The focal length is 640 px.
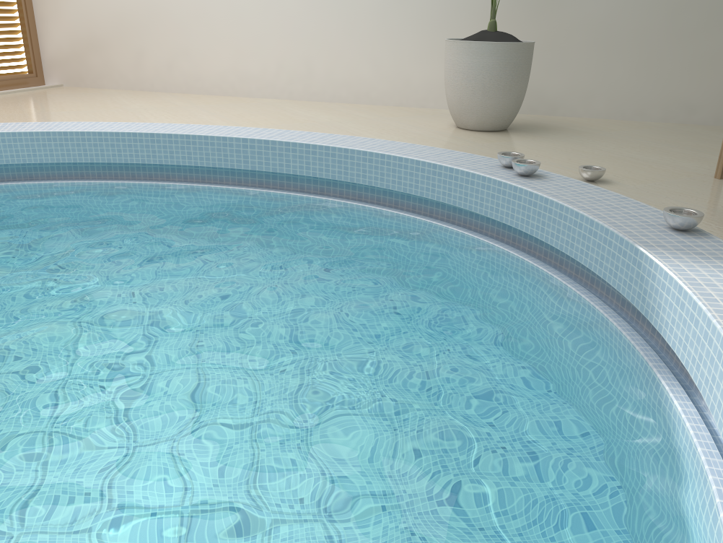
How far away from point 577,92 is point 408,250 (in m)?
3.29

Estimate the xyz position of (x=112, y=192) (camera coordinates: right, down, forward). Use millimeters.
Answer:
(-1550, -491, 3982)

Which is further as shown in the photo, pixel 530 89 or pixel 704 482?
pixel 530 89

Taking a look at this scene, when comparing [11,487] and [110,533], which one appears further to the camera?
[11,487]

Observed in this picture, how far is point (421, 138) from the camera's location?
14.8 feet

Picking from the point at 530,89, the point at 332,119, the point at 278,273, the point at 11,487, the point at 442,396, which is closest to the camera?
the point at 11,487

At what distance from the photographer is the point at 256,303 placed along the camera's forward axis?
8.27ft

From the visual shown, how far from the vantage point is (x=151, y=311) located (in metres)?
2.43

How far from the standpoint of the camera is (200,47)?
20.9 ft

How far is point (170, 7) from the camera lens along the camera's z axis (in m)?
6.31

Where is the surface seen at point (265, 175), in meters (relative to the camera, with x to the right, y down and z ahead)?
(-0.62, -0.62, 4.15)

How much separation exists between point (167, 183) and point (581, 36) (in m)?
3.64

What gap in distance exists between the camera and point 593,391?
1.98 m

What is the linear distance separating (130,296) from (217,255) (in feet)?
1.75

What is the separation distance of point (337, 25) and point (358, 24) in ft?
0.66

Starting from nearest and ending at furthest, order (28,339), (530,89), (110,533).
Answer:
(110,533) → (28,339) → (530,89)

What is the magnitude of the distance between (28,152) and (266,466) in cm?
332

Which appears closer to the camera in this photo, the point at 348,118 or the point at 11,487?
the point at 11,487

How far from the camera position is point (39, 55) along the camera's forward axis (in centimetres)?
688

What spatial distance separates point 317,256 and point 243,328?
0.78 m

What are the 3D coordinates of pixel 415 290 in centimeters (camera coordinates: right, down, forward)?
(23, 8, 267)

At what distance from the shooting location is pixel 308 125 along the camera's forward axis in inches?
194

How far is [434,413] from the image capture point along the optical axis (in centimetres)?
185
